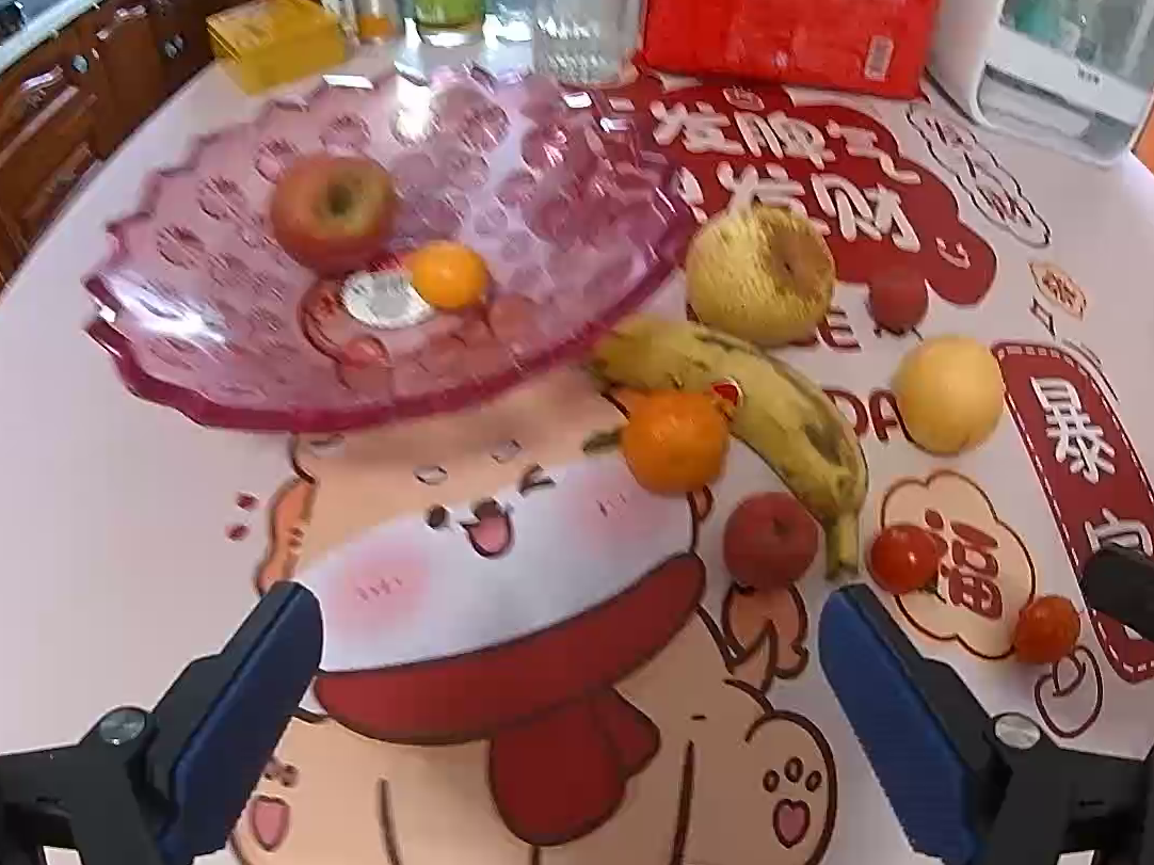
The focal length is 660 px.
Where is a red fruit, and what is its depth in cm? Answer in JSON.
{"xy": [900, 554], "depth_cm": 21.6}
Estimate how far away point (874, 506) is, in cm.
25.2
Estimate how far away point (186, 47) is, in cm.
144.2
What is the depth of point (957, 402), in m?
0.24
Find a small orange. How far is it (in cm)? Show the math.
Location: (675, 437)
Edge pixels: (620, 439), (728, 445)
Apparent size = √((728 − 620)² + (445 − 439)²) = 108 px
Physical size ≈ 4.0 cm
Depth = focal length × physical size ÷ apparent size = 660 × 4.0 ÷ 108 = 24.4 cm
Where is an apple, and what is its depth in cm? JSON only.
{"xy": [332, 207], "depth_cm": 29.1}
